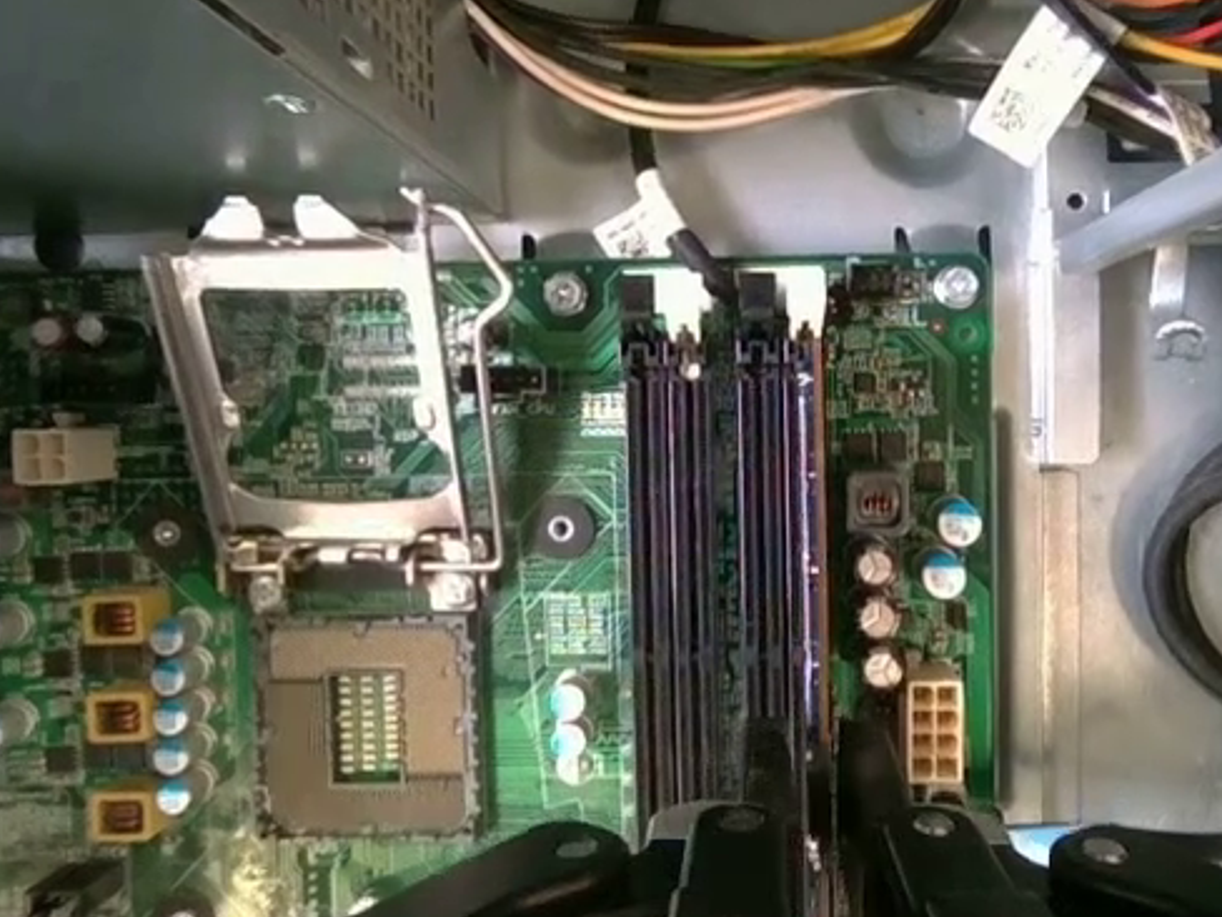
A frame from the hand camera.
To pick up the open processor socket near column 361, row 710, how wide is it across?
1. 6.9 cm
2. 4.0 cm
2

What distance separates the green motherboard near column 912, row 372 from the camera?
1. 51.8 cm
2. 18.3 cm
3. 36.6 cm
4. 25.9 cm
2

